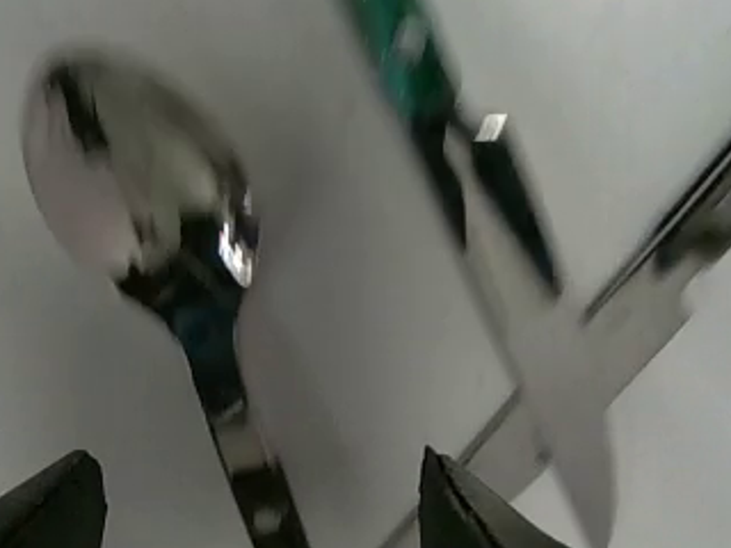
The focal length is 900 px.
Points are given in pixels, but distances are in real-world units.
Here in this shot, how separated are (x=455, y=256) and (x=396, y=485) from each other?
0.197 ft

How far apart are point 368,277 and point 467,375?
0.033 m

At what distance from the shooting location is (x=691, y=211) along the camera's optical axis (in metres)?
0.191

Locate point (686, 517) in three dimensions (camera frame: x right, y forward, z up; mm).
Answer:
(78, 219, -59)

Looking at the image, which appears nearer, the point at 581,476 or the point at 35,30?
the point at 35,30

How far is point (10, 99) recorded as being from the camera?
18.4cm

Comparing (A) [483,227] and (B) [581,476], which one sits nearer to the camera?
(A) [483,227]

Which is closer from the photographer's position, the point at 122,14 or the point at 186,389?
the point at 122,14

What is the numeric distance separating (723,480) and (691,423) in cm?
1.9

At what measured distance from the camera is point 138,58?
0.181m

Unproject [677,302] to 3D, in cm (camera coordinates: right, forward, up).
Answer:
(6.7, 19.8, -0.6)

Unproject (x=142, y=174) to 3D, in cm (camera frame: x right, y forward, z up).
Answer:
(-4.7, 18.8, 2.1)

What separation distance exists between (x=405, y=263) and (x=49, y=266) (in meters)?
0.079

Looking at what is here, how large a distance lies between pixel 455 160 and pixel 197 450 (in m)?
0.092

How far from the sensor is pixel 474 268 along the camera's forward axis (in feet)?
0.643

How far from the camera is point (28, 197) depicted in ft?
0.627

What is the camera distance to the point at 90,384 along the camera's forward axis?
0.681 feet

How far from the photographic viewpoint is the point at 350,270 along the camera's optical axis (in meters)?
0.197

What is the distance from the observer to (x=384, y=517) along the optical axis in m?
0.220

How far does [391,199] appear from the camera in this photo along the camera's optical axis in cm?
19.1

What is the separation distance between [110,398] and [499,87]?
112mm
